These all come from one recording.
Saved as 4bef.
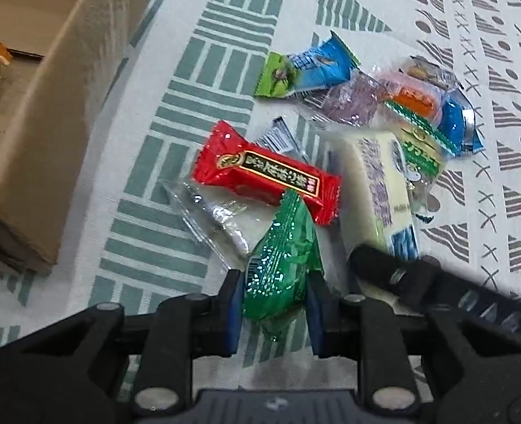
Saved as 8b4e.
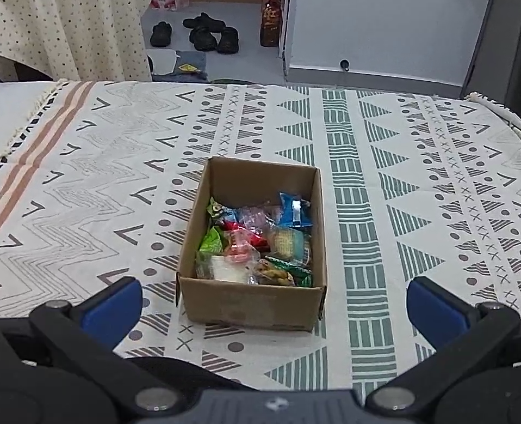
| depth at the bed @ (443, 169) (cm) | 69.6 |
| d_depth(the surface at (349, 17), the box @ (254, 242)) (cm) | 111.4 |
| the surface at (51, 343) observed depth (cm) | 7.8 |
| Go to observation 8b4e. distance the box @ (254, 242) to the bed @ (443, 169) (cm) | 41.3 |
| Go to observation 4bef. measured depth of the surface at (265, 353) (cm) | 19.6 |
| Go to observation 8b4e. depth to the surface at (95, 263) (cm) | 51.7 |
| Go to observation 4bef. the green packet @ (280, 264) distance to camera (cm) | 14.0 |
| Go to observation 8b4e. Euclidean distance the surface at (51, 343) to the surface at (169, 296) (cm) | 42.8 |
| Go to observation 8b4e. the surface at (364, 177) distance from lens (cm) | 67.5 |
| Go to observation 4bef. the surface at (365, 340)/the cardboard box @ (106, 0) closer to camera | surface at (365, 340) |
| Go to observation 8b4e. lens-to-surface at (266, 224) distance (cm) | 52.6 |
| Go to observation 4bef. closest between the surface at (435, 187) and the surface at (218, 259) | surface at (218, 259) |
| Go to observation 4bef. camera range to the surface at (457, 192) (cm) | 27.4 |
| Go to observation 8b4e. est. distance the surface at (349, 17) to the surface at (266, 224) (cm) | 145.2 |
